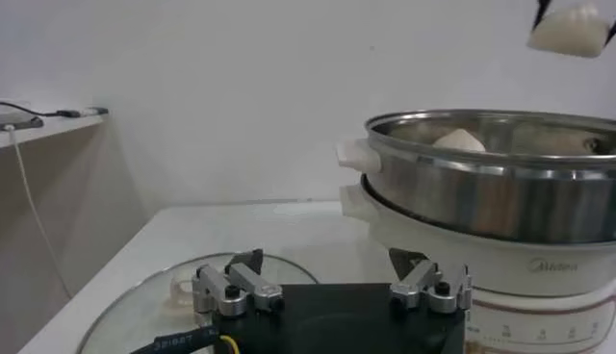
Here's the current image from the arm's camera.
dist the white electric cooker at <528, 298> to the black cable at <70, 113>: 74.2cm
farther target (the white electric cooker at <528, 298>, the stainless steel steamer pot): the white electric cooker
